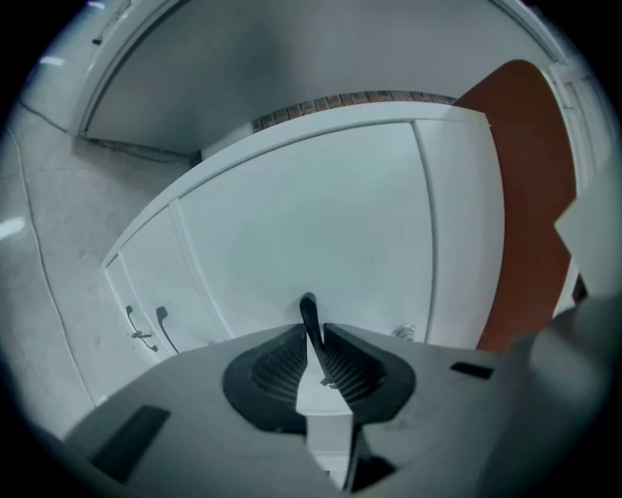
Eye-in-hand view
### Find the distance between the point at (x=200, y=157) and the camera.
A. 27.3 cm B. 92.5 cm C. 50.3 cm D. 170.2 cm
C

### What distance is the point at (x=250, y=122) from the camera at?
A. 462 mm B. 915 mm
A

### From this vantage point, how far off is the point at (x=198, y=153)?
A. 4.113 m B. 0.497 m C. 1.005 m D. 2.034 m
B

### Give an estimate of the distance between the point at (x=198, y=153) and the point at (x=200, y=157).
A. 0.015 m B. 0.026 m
B

